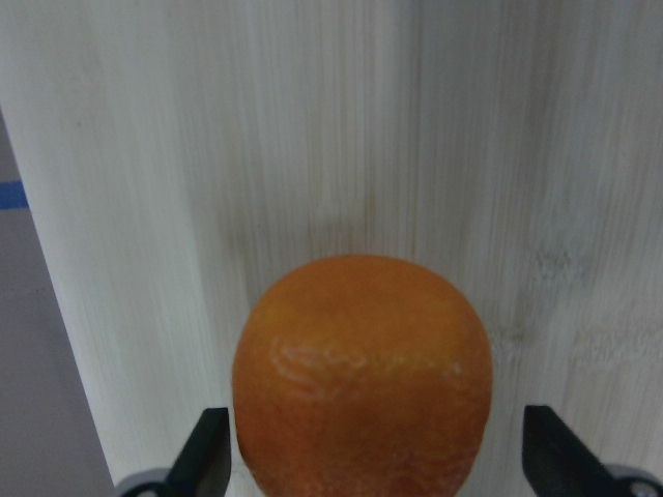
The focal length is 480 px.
the bamboo cutting board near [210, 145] sideways correction ... 5.1 cm left
side offset from the jaws to the orange ... 0.5 cm left
Hand cam up/down from the gripper axis for the bamboo cutting board ... Up
